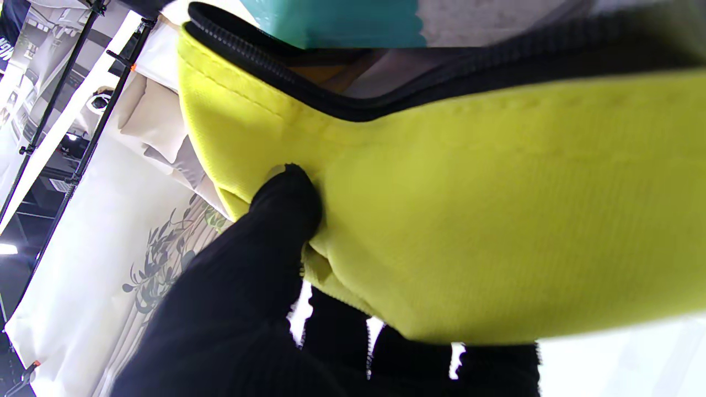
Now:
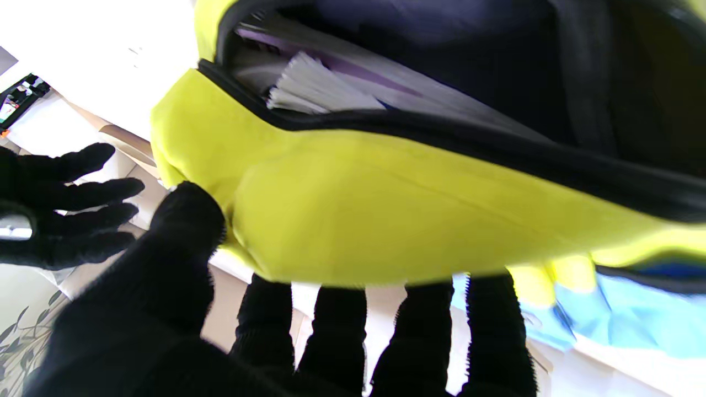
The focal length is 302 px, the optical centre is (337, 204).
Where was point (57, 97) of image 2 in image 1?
[167, 21]
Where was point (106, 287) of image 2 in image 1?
on the gripper
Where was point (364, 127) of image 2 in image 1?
moved
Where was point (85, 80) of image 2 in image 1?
out of view
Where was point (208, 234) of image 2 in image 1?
on the gripper
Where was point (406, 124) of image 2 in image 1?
moved
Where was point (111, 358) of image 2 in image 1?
on the gripper
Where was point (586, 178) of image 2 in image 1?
moved
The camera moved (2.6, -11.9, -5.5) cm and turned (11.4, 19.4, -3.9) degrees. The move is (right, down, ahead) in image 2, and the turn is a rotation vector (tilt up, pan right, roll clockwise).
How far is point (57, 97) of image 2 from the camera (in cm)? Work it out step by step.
Same point in image 1: (167, 21)
Lens distortion: small
Corrected for the turn = (167, 21) rotated by (-11.4, -19.4, 3.9) degrees = (42, 41)
Shift in y = 41 - 97 = -56 px
Pixels from centre = 41 - 204 = -163 px
Depth = (focal length · move down - pixels from centre · move ahead) / shift = (302 · (-11.9) - (-163) · (-5.5)) / (-56) = (-3593.8 - 896.5) / (-56) = -4490.3 / (-56) = 80.2 cm
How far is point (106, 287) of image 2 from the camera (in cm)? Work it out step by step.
Same point in image 1: it moves with the camera, so can't triangulate
Depth by eye ≈ 6.0 cm
